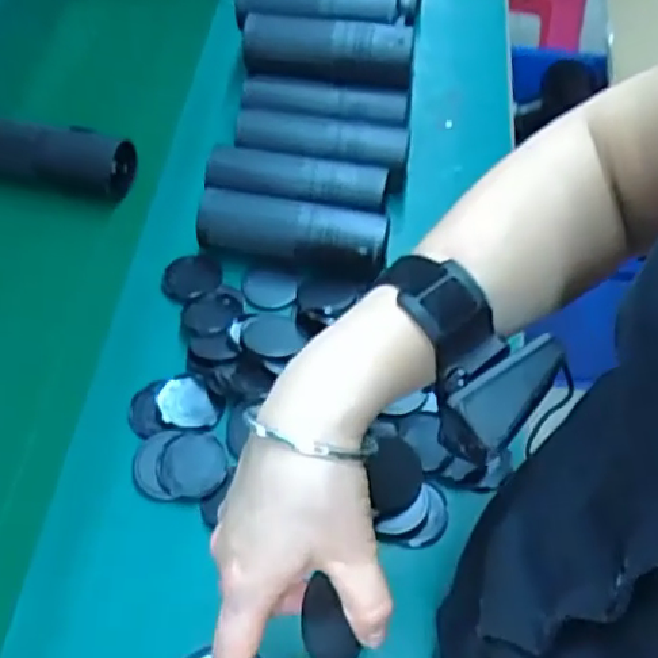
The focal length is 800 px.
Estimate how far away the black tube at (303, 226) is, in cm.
69.5
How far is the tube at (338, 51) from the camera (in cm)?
77.8
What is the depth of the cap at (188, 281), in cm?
69.0
